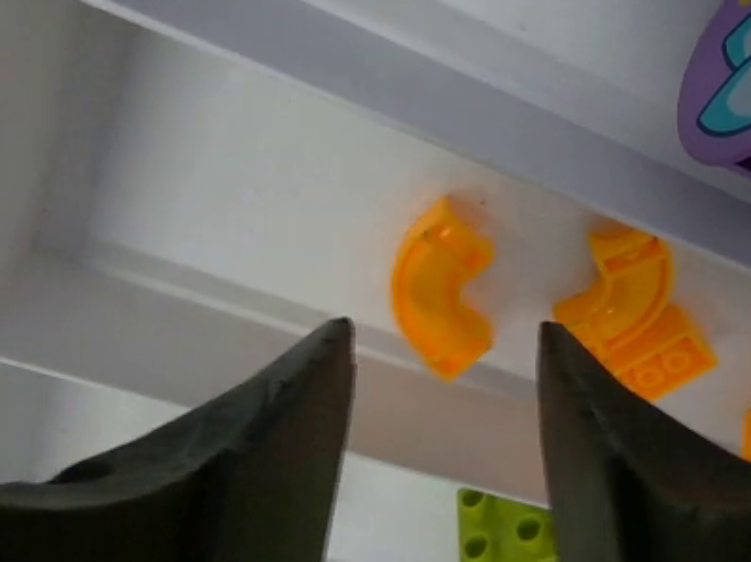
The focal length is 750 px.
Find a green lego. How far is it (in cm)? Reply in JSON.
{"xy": [506, 536], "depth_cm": 20.5}
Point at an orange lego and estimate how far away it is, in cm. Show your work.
Position in the image: (443, 252)
Endpoints: (442, 197), (442, 377)
Apparent span = 377 − 197 = 180 px
Actual span ≈ 4.1 cm
Depth = focal length × actual span / apparent span = 750 × 4.1 / 180 = 17.1 cm
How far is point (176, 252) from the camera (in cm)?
16.9
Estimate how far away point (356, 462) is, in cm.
21.6
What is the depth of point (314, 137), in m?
0.154
